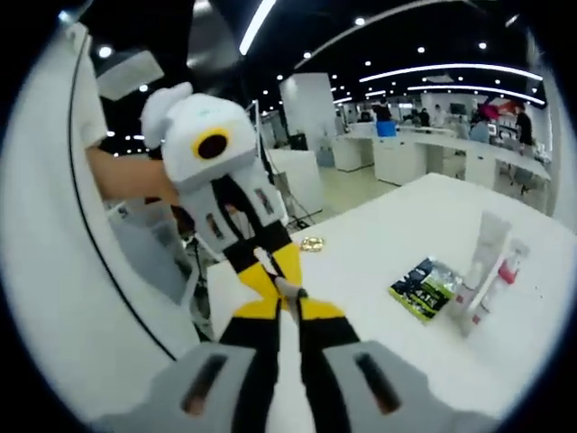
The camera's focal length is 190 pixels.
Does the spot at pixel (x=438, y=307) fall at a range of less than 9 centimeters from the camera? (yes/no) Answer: No
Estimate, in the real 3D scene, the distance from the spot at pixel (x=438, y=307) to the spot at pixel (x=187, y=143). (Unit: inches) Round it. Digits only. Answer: 16
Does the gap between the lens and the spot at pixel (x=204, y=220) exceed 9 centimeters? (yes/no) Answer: Yes
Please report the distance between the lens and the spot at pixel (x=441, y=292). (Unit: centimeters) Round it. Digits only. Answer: 25
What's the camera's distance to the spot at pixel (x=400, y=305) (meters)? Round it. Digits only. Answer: 0.27
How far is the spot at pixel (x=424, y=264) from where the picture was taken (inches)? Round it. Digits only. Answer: 13
